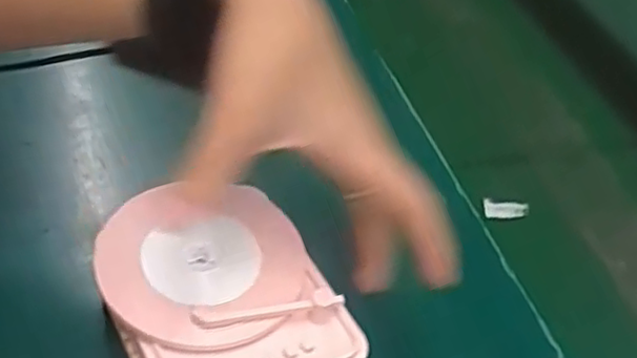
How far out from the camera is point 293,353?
315 millimetres

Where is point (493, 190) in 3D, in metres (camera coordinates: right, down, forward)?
(0.115, 0.009, 0.492)

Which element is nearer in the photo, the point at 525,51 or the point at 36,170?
the point at 36,170

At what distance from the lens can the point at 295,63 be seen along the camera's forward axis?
29.0cm

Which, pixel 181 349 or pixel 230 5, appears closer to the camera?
pixel 230 5

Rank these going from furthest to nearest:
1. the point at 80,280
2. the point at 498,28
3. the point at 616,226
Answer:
the point at 498,28 → the point at 616,226 → the point at 80,280

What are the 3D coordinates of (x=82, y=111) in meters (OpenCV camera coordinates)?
(-0.162, -0.046, 0.468)

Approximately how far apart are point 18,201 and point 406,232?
0.23 meters

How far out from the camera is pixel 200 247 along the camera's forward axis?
13.54 inches

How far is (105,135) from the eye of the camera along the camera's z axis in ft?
1.52

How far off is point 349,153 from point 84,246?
177 mm

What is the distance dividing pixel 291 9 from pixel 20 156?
0.24 meters

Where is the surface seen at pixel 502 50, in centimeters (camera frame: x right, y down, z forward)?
(18.5, -13.0, 76.4)

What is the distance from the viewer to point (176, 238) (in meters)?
0.34

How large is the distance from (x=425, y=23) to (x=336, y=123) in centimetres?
44.1

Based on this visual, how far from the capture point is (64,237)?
398mm

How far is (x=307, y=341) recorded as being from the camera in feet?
1.05

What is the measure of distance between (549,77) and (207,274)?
0.55 meters

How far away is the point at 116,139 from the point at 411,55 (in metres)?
0.36

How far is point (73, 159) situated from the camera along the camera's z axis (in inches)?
17.39

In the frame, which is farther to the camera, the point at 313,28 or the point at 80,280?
the point at 80,280

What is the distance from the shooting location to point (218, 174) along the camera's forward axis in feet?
0.99

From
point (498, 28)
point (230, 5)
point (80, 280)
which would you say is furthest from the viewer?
point (498, 28)
